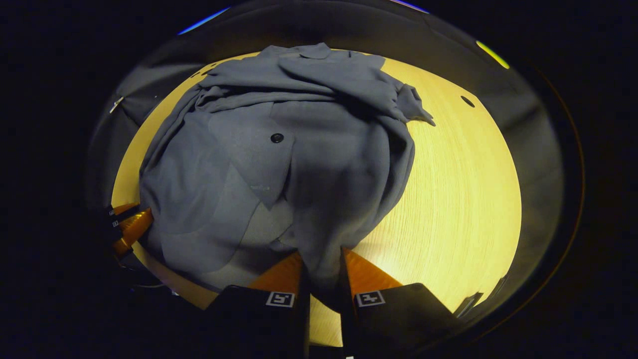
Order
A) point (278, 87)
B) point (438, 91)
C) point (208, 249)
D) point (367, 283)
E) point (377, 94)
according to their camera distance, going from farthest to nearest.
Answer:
point (438, 91), point (278, 87), point (377, 94), point (208, 249), point (367, 283)

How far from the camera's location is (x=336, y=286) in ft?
0.343

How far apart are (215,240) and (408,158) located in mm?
224

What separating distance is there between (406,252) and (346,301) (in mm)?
97

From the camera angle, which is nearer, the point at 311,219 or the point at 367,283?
the point at 367,283

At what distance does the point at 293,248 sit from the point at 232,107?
244mm

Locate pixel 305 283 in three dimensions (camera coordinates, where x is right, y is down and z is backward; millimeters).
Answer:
(-11, 83, -96)

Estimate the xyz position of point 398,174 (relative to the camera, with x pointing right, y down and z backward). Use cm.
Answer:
(7.6, -1.0, -14.4)

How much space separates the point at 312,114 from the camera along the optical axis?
0.190 meters

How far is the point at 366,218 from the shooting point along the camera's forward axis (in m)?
0.130

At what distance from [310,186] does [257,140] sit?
0.078 meters

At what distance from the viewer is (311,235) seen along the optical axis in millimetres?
129

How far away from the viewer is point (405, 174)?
150mm

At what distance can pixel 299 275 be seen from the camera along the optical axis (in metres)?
0.094

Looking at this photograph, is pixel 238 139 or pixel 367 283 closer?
pixel 367 283

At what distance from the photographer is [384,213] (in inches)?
5.47

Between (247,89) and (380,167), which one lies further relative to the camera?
(247,89)

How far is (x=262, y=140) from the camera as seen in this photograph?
0.502ft

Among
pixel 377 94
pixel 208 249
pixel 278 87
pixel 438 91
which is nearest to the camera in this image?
pixel 208 249

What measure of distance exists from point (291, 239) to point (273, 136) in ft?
0.385

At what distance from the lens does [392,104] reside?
156 millimetres

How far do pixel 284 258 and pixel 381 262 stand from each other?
9.3 centimetres

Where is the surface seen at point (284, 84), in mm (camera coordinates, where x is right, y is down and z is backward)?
(-51, -159, -182)
